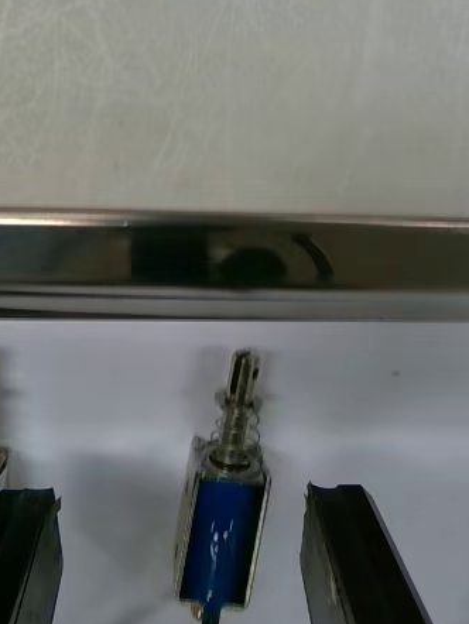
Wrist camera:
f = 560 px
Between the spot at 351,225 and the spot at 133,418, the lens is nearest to the spot at 351,225.
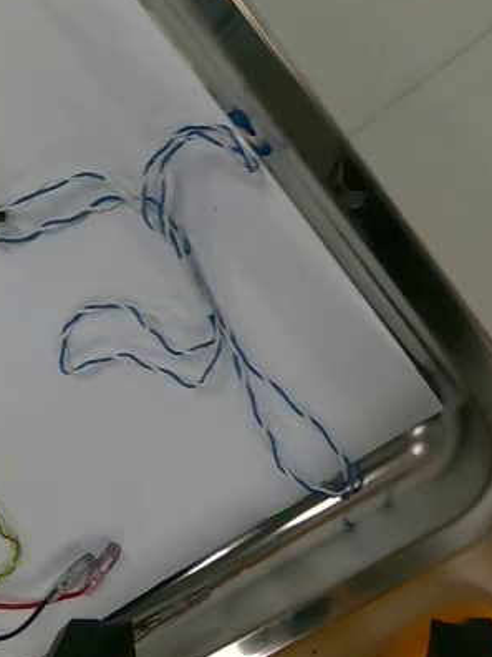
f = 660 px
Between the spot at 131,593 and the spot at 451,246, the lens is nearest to the spot at 451,246.
